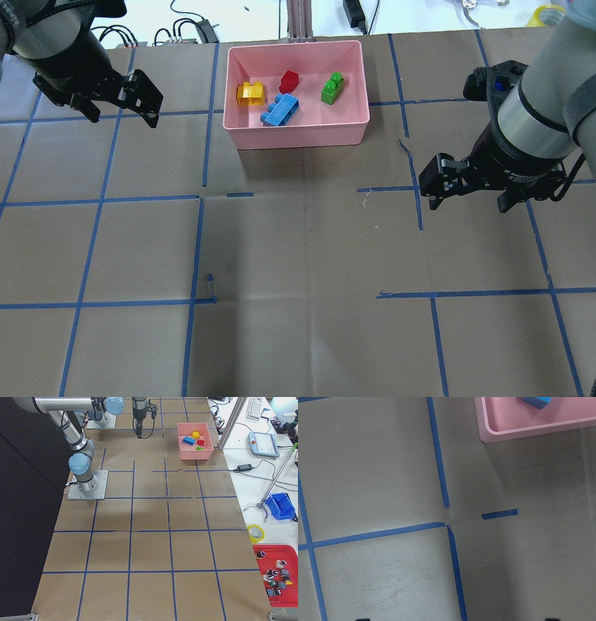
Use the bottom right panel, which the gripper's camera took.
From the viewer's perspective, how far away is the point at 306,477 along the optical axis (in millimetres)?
472

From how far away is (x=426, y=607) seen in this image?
49.3 centimetres

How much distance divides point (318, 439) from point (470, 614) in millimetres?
392

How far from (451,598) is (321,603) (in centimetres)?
22.8

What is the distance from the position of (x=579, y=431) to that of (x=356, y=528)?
0.404m

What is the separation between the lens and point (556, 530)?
1.606 ft

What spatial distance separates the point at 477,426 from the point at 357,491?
0.225 m

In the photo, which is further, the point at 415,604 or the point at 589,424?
the point at 415,604

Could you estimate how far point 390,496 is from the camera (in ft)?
1.570

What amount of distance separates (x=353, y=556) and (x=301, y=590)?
111 mm

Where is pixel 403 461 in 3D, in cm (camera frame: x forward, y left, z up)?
(47.4, 7.2, 7.9)

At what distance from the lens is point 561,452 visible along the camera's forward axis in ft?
1.570

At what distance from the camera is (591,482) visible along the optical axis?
1.587 ft

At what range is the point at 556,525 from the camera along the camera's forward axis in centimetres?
48.9

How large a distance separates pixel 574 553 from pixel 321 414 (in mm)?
484

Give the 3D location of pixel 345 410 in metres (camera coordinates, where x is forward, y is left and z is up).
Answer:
(0.465, 0.165, 0.159)

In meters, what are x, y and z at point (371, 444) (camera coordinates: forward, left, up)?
(0.470, 0.124, 0.106)

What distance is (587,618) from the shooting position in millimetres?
504

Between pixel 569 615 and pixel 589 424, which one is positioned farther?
pixel 569 615

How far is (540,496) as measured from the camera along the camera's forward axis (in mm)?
484
